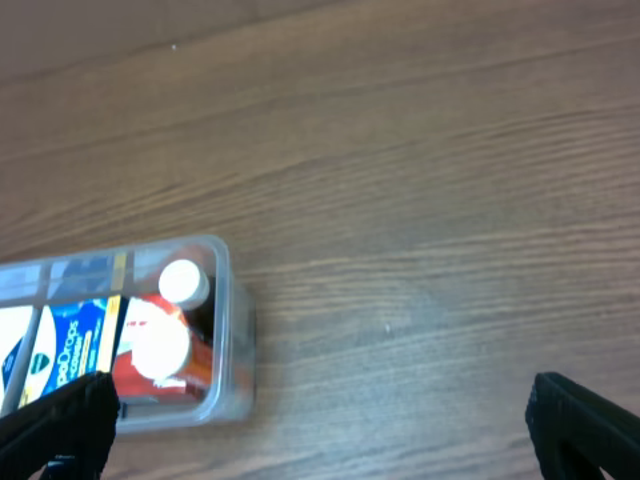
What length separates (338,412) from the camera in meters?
0.35

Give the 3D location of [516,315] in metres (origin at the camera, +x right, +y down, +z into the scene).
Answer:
(0.161, 0.062, 0.355)

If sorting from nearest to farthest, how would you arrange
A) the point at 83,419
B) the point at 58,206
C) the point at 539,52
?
the point at 83,419 < the point at 539,52 < the point at 58,206

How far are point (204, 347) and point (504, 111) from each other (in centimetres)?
37.4

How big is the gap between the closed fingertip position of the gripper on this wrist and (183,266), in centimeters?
22.4

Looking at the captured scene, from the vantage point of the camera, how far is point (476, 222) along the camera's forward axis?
1.306 feet

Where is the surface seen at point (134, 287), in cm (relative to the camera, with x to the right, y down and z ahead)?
(-16.8, 4.3, 38.9)

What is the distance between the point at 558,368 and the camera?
1.087ft

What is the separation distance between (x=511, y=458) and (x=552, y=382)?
27.4 cm

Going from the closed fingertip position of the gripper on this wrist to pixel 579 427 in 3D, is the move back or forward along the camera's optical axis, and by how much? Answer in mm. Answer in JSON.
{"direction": "back", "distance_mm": 18}

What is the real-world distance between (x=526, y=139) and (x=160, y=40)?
0.50 meters

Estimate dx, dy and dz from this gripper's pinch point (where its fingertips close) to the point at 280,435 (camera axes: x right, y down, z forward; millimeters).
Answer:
(-31, 123, 253)

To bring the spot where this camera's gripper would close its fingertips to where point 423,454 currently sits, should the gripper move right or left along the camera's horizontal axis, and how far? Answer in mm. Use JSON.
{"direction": "right", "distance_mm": 78}

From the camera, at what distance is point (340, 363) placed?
364 millimetres

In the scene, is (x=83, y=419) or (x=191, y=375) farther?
(x=191, y=375)

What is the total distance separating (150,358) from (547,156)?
1.269ft

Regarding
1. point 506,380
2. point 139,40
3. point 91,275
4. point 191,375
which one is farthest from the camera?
point 139,40

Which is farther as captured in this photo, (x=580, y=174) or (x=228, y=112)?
(x=228, y=112)

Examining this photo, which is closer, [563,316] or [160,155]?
[563,316]

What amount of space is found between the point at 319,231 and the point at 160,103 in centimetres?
29.5

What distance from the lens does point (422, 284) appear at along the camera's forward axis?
1.252 ft

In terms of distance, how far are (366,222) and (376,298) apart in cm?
7.8

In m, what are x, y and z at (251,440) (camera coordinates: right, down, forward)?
(-0.056, 0.163, 0.349)

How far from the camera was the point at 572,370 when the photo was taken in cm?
32.9

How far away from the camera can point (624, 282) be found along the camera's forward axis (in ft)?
1.15

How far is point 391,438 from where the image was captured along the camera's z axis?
13.06 inches

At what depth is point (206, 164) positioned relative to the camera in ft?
1.61
